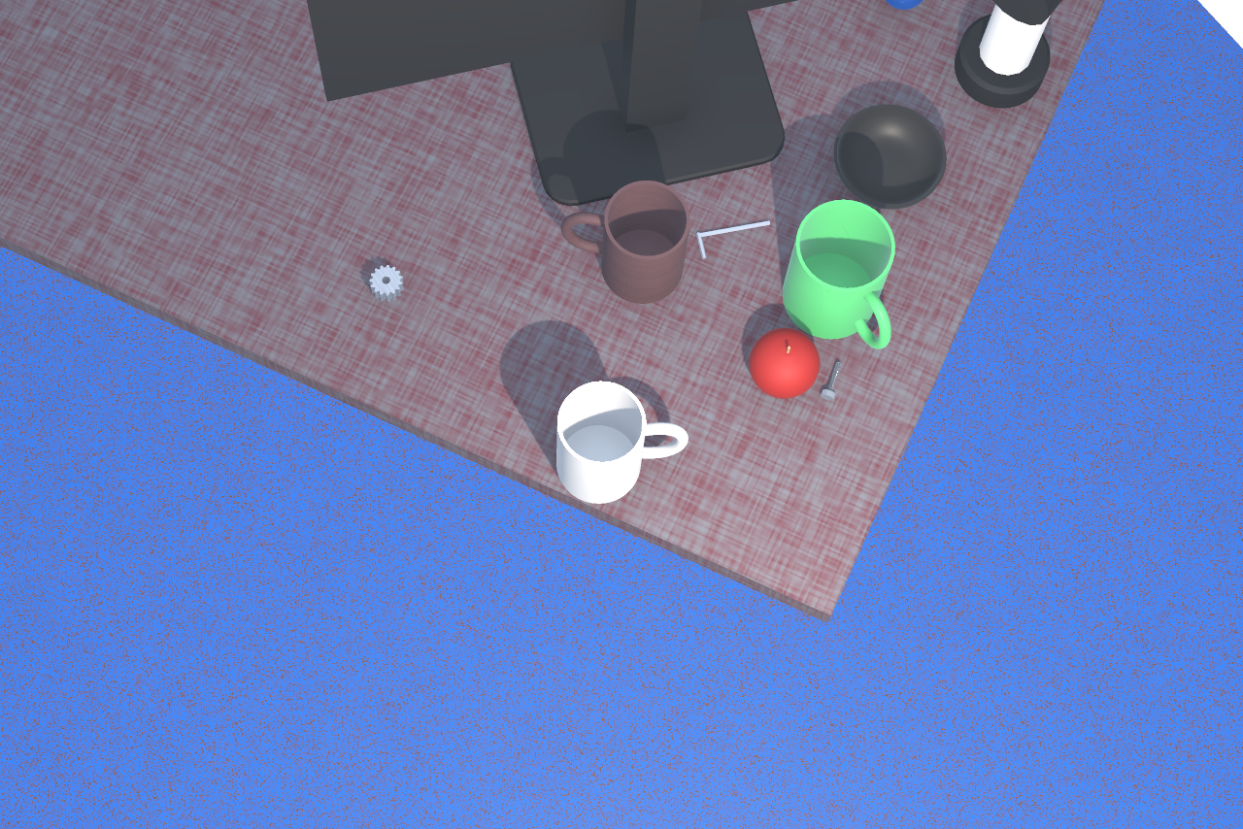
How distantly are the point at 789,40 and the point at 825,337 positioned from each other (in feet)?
0.948

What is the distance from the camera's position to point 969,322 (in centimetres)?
277.1

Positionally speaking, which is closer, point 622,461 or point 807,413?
point 622,461

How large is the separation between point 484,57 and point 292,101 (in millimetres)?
235

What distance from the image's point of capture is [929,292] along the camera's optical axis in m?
1.961

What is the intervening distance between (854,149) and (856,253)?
10.5 cm

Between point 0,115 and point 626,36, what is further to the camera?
point 0,115

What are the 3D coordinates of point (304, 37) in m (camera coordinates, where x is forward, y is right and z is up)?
(2.020, -0.284, 0.338)

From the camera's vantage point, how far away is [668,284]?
1926mm

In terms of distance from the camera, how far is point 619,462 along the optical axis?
5.873 feet

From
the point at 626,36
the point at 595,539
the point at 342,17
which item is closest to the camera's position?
the point at 342,17

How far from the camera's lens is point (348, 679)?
260.2 centimetres

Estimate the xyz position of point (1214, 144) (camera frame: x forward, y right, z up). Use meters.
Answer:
(2.862, 0.753, 0.343)

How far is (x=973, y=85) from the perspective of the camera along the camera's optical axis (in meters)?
2.001

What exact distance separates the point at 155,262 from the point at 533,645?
0.841m

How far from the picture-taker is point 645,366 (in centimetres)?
193.0

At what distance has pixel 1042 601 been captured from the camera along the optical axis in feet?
8.728
